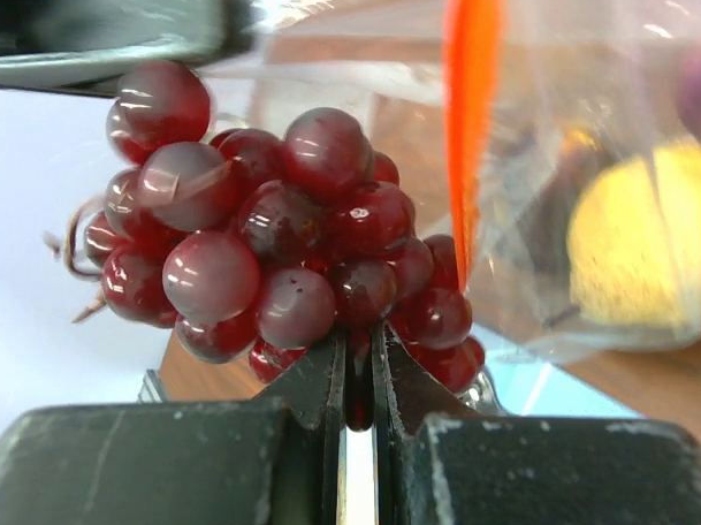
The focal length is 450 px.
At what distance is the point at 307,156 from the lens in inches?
4.46

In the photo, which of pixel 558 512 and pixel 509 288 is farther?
pixel 509 288

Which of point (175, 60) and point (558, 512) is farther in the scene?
point (175, 60)

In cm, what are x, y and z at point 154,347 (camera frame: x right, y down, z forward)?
(-34.5, 14.9, 80.4)

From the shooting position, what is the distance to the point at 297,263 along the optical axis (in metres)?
0.12

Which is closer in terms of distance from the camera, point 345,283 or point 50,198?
point 345,283

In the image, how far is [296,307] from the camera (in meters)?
0.11

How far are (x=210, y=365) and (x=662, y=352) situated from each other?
21.61 inches

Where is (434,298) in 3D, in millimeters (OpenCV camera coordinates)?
(24, 10, 130)

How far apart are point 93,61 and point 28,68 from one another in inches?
0.79

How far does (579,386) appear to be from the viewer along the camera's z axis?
0.26 meters

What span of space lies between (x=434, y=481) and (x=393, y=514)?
3.7 cm

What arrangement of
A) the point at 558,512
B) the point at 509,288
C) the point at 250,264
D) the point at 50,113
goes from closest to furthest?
the point at 558,512
the point at 250,264
the point at 509,288
the point at 50,113

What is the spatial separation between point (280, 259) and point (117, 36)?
0.06 metres

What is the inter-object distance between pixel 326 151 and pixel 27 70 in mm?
81

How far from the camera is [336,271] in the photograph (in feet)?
0.40

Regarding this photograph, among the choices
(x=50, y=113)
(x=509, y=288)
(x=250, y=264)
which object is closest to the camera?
(x=250, y=264)

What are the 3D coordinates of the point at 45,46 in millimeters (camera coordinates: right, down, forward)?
(-79, -56, 120)

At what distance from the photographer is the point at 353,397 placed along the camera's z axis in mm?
102

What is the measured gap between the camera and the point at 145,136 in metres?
0.11

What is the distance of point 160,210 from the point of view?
107 millimetres

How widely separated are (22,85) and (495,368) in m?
0.28

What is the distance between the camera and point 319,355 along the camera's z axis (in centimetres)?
10.6
